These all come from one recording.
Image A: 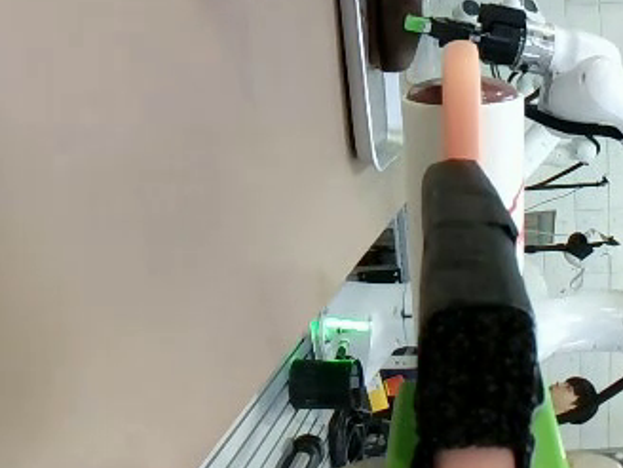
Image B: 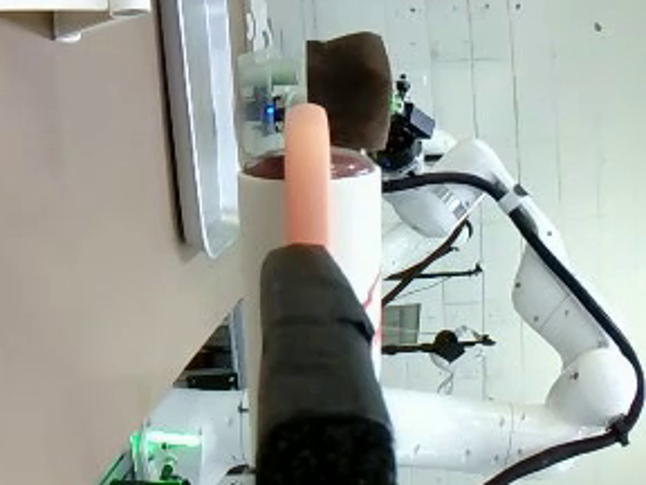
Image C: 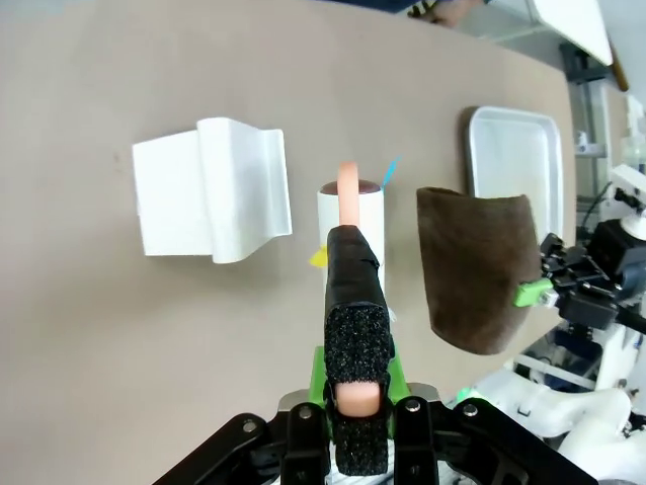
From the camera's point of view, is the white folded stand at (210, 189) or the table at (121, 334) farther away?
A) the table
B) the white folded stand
A)
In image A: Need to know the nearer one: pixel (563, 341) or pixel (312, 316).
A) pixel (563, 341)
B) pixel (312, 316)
B)
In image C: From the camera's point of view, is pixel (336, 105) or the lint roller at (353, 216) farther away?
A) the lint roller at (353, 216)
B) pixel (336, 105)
B)
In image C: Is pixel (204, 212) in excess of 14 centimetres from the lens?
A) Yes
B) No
A)
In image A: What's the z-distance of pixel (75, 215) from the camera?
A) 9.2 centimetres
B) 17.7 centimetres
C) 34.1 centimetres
C)
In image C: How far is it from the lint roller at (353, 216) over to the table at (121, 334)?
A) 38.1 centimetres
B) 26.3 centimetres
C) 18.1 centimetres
B)
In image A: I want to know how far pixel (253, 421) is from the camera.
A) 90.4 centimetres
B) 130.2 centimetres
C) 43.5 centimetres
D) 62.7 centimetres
A)
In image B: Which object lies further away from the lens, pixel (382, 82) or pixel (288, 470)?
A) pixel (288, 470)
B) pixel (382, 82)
B)
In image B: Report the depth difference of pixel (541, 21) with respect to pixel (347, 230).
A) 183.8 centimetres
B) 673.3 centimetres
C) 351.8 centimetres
C)
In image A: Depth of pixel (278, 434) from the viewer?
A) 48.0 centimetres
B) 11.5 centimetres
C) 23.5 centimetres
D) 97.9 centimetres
D)
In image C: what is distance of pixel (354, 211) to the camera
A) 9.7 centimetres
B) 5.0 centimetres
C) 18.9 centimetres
C)
